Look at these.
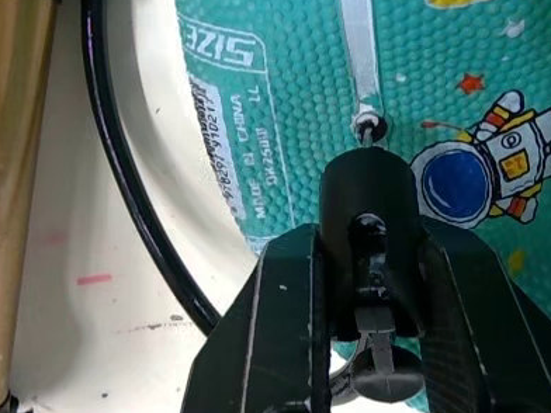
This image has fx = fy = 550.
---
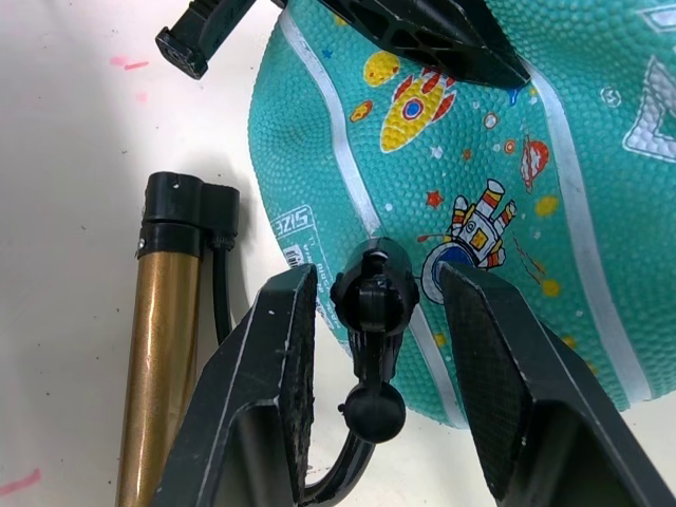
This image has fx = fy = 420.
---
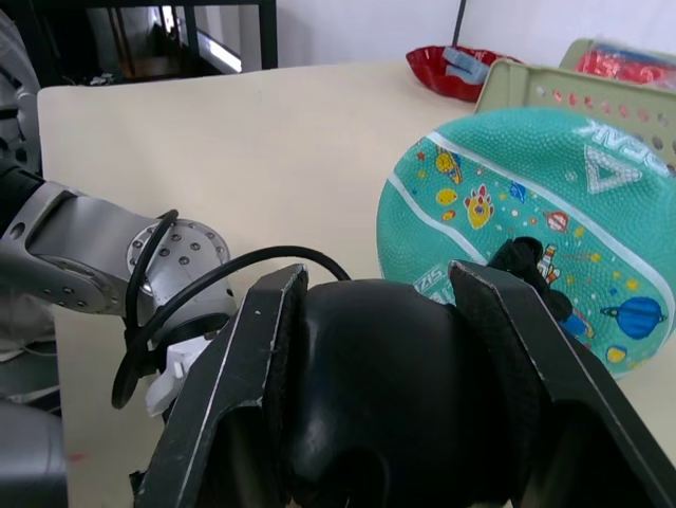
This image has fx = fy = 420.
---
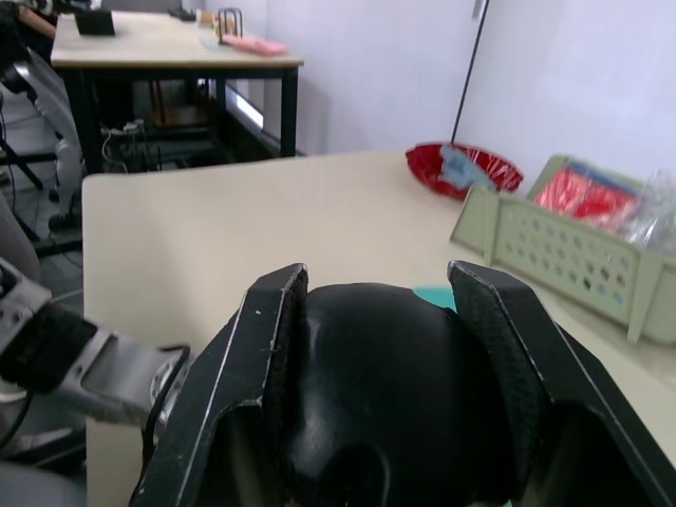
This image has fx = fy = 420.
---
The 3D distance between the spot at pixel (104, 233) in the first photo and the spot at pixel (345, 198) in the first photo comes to 113 millimetres.
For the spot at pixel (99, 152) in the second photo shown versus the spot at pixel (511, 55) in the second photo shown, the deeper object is the spot at pixel (99, 152) in the second photo shown.
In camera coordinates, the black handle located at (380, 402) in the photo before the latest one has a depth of 65 millimetres.
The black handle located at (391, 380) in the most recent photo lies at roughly 68 millimetres from the camera.
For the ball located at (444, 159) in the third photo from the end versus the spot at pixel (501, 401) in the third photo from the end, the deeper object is the ball located at (444, 159) in the third photo from the end.
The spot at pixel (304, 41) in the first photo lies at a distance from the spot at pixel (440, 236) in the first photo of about 44 millimetres.
